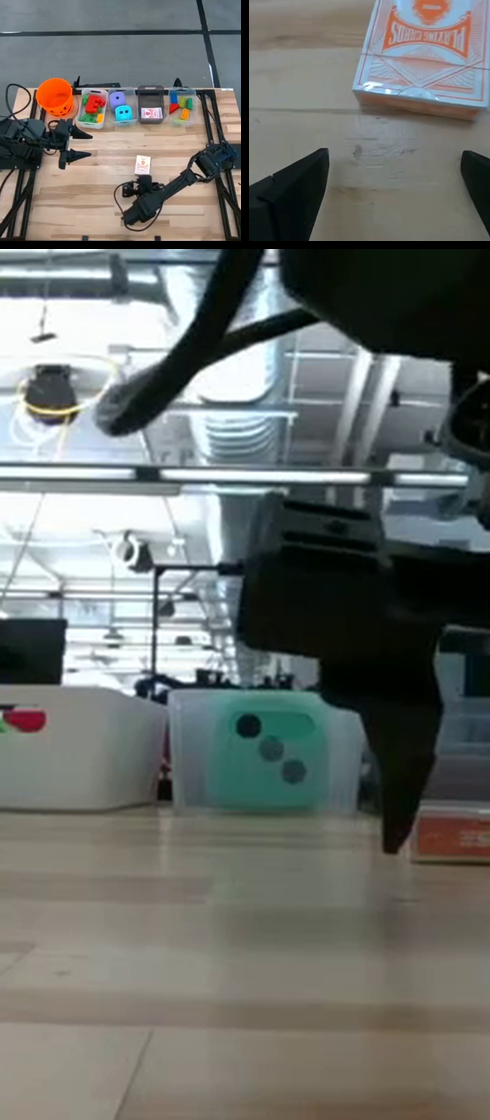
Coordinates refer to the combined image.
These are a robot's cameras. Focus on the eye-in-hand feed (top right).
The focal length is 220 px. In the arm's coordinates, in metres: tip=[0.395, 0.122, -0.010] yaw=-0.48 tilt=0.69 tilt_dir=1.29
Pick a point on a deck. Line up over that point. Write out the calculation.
Deck: pixel (425, 57)
Spot straight below the gripper: (396, 159)
Offset right in the picture ~ 0.017 m
Offset up in the picture ~ 0.049 m
Picture right, in the arm's axes = (cos(yaw), sin(yaw)) = (cos(-0.48), sin(-0.48)) = (0.887, -0.462)
Picture up, in the arm's axes = (-sin(yaw), cos(yaw)) = (0.462, 0.887)
Move = offset right * picture right + offset up * picture up = 0.017 * (0.887, -0.462) + 0.049 * (0.462, 0.887) = (0.038, 0.036) m
Goal = tip + move = (0.395, 0.122) + (0.038, 0.036) = (0.433, 0.158) m
Length of the move = sqrt(0.038**2 + 0.036**2) = 0.052 m
Lined up to begin with (within 0.02 m)? 0.052 >= 0.02, so no
